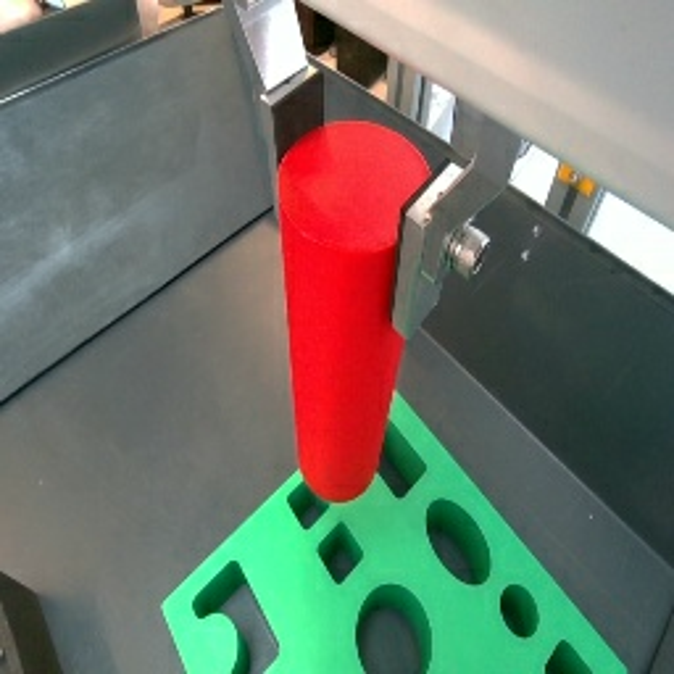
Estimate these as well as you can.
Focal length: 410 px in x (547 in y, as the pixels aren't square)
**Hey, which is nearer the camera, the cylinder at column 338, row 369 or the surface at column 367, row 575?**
The cylinder at column 338, row 369.

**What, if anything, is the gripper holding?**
It is holding a red cylinder between its two fingers.

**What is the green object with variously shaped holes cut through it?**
A shape-sorting board

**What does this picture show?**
A robot gripper holds a red cylinder above a green board with differently shaped holes, inside a dark grey bin.

